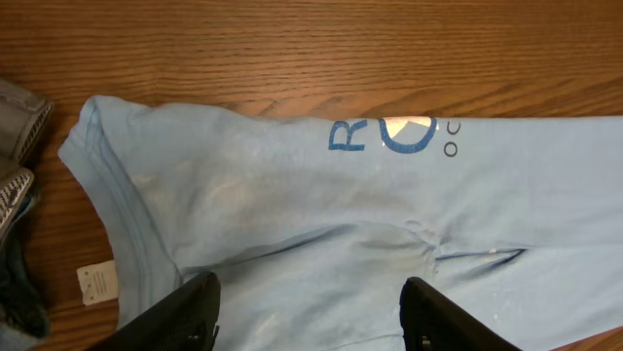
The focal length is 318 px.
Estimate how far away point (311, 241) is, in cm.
25.2
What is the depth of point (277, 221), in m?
0.24
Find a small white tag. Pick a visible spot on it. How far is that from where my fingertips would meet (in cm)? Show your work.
Where the fingertips would meet: at (309, 288), depth ~ 9.5 cm
Small white tag: at (96, 283), depth ~ 21.6 cm
Ahead = object depth - fingertip depth = 21.6 - 9.5 = 12.1 cm
Right of the fingertips ~ -14.9 cm
Down from the fingertips ~ 4.0 cm
Straight-line distance = sqrt(ahead**2 + right**2 + down**2) = sqrt(12.1**2 + (-14.9)**2 + 4.0**2) = 19.6 cm
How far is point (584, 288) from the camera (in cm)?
33.5
